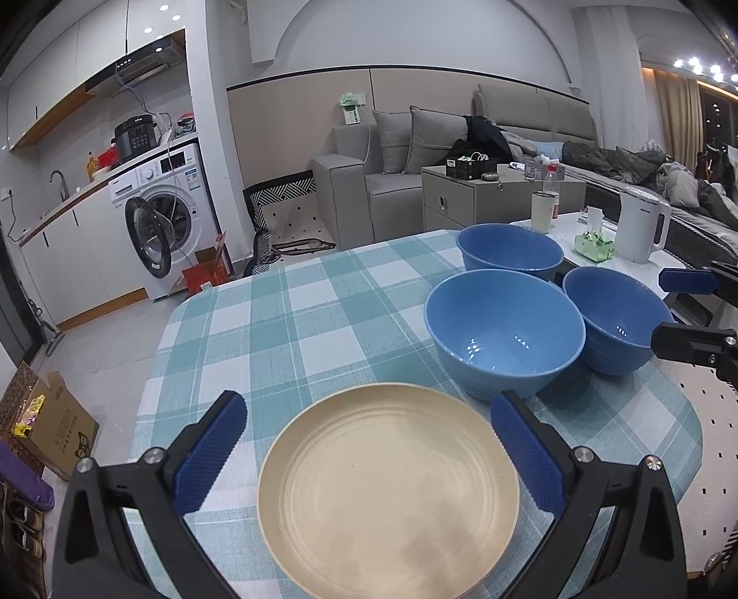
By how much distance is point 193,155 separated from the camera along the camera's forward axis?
1.213 m

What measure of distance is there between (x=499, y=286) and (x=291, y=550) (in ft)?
1.131

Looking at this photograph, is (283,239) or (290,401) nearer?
(290,401)

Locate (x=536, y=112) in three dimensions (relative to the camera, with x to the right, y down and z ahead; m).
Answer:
(1.588, -1.796, 2.015)

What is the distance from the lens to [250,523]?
0.612 feet

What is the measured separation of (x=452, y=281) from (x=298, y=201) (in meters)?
1.987

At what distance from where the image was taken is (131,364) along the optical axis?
1.044 meters

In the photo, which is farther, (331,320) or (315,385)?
(331,320)

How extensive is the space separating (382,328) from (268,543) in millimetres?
303

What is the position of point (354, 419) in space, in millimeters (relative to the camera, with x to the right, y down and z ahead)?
(-14, 110, 253)

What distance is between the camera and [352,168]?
4.332 ft

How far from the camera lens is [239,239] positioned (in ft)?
5.196

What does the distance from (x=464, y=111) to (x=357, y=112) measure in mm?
948

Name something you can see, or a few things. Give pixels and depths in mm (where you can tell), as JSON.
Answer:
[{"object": "kettle", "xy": [640, 225]}, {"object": "washing machine", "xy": [169, 220], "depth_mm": 1304}, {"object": "checked table", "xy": [286, 334], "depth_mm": 412}, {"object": "cream plate", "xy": [388, 491], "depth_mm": 205}]

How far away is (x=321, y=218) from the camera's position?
2.081 meters

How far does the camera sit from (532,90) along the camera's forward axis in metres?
1.979

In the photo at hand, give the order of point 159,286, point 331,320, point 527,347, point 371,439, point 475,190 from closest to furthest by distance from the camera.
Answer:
point 371,439, point 527,347, point 331,320, point 475,190, point 159,286

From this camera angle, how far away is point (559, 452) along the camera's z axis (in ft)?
0.207
